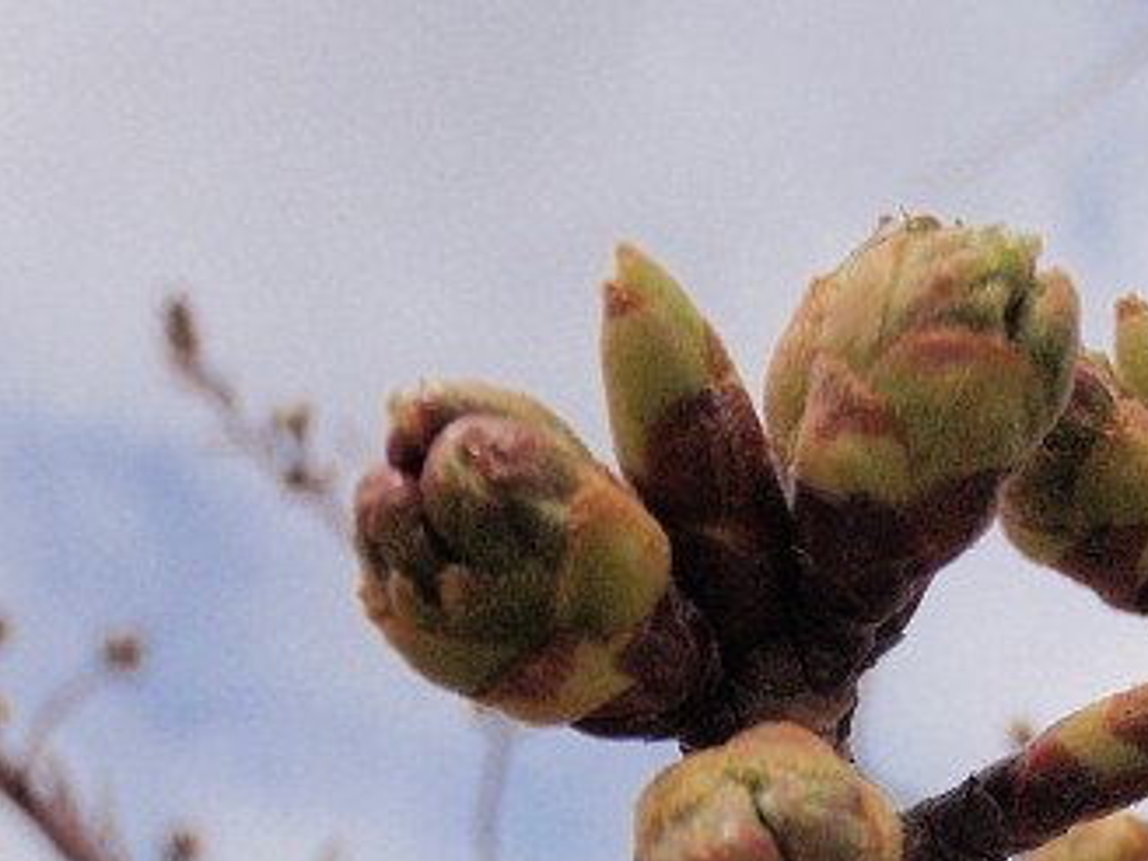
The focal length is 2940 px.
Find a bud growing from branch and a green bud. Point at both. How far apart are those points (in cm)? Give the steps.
Bud growing from branch: at (911, 411), depth ≈ 6.4 cm
Green bud: at (694, 449), depth ≈ 6.6 cm
Gap in the image plane ≈ 0.5 cm
Depth gap = 6.6 - 6.4 = 0.2 cm
Distance = √(gap in the image plane² + depth gap²) = √(0.5² + 0.2²) = 0.5 cm
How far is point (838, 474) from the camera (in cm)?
6.5
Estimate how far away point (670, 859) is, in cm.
6.1
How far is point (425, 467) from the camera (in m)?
0.06
